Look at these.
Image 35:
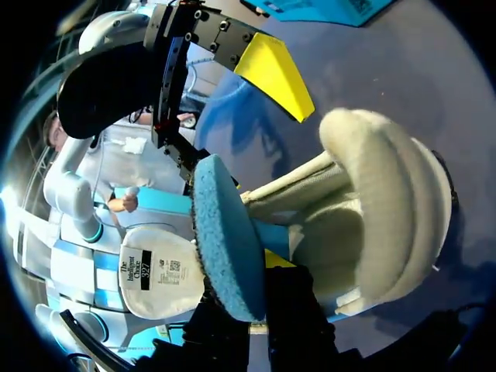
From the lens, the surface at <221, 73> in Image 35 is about 64 in away.
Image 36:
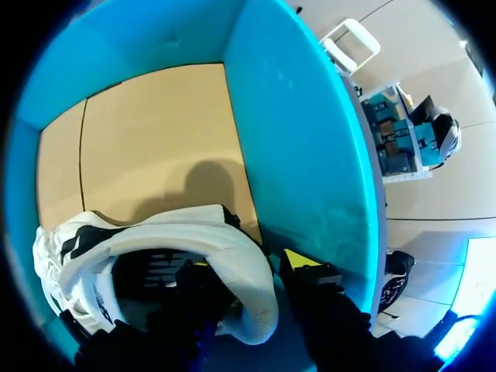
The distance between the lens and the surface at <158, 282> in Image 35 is 4 in.
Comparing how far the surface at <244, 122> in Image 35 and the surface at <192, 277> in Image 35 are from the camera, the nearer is the surface at <192, 277> in Image 35.
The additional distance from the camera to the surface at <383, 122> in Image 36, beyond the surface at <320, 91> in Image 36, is 36 in.
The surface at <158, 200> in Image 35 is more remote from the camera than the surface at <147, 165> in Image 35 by 54 in.
